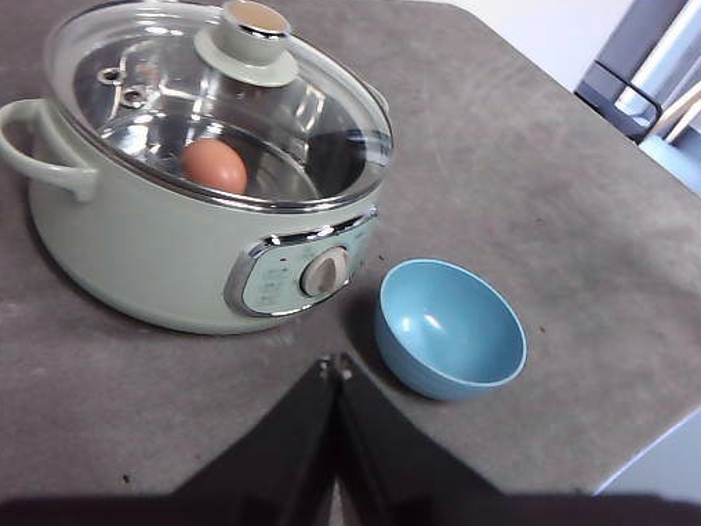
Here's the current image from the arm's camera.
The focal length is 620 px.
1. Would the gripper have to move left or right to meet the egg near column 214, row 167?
The egg near column 214, row 167? left.
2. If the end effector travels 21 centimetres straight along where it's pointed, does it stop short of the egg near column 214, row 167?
yes
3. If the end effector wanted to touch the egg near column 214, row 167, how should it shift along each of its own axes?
It's 8.8 centimetres to the left, 3.3 centimetres down and 33.3 centimetres forward.
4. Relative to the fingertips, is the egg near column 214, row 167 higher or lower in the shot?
The egg near column 214, row 167 is higher in the shot.
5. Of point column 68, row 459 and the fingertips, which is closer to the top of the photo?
The fingertips are nearer the top of the photo than point column 68, row 459.
